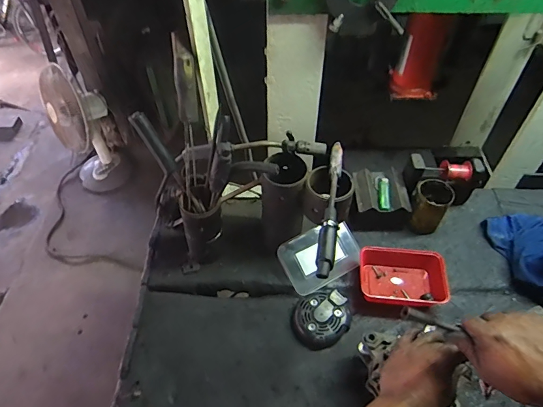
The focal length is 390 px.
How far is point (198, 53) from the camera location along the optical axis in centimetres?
66.8

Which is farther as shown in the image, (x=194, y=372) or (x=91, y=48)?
(x=91, y=48)

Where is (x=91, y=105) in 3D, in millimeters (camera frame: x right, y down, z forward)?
(-927, -504, 2021)

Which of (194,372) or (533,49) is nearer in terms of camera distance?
(194,372)

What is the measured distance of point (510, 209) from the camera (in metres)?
0.995

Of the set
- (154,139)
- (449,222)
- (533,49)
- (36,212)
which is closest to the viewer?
(154,139)

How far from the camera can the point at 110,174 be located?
2.283m

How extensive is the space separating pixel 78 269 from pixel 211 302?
1.345 m

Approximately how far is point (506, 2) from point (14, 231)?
2.629 meters

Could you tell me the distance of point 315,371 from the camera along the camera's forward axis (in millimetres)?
750

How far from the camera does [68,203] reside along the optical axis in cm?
216.8

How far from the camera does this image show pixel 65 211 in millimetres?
2129

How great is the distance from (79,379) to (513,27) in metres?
1.929

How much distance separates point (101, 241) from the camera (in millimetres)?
2018

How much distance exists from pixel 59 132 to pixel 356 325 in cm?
187.7

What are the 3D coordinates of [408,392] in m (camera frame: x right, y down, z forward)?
(0.187, 0.259, 0.537)

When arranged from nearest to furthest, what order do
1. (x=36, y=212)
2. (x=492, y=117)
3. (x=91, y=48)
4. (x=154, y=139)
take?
(x=154, y=139), (x=492, y=117), (x=91, y=48), (x=36, y=212)

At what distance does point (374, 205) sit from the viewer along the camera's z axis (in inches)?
34.92

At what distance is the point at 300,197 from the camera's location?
75.0 cm

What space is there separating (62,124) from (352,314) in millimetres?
1829

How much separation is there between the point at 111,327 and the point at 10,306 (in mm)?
450

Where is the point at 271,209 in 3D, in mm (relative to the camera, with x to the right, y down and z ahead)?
(1, 13, 812)

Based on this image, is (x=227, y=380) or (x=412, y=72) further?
(x=412, y=72)
